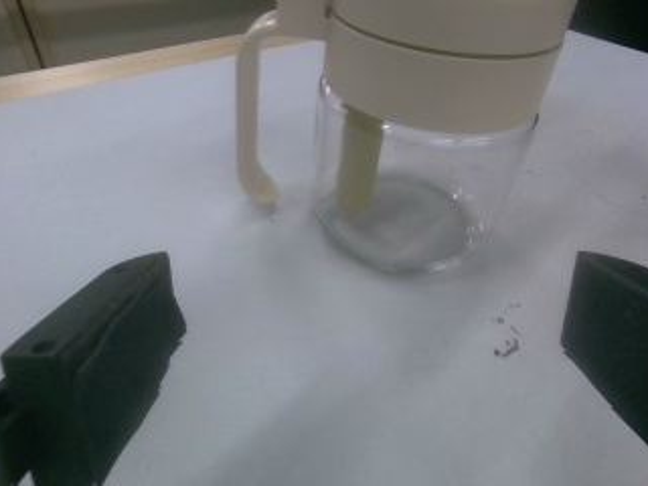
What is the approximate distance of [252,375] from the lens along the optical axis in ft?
0.469

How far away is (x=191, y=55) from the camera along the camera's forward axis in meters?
0.395

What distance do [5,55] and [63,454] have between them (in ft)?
4.684

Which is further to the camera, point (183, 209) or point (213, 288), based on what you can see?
point (183, 209)

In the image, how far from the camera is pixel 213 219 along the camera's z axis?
0.198 m

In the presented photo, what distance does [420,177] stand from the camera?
15.2 centimetres

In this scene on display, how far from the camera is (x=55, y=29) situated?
1.188 meters

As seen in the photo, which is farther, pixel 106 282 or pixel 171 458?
pixel 171 458

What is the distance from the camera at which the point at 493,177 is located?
15.9cm

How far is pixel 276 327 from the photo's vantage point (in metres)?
0.158

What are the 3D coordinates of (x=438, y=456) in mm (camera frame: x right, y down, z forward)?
(34, 63, 128)

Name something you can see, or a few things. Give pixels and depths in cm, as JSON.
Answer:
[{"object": "jar", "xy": [422, 152], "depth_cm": 14.6}]

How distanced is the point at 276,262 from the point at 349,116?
0.067 metres

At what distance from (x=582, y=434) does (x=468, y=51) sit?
12.1 centimetres

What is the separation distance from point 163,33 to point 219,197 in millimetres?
1379

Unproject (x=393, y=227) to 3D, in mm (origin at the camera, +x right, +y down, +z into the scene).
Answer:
(27, -6, 168)

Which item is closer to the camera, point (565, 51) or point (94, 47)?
point (565, 51)

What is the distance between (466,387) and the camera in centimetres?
14.6
